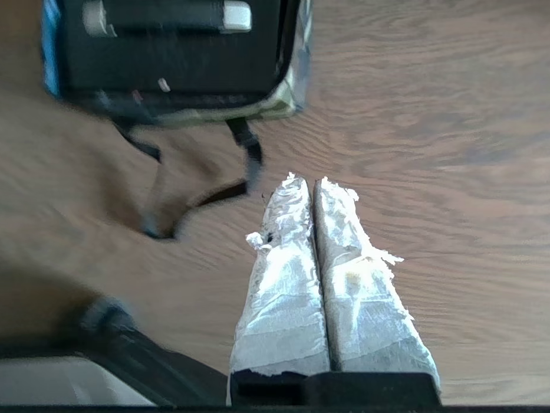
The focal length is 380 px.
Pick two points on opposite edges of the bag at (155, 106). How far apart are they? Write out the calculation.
Real size: about 30.1 cm
Edges: (76, 106), (303, 106)
Apparent size = 303 - 76 = 227 px
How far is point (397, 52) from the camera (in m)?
0.552
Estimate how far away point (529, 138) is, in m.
0.534
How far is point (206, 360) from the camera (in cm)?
61.3
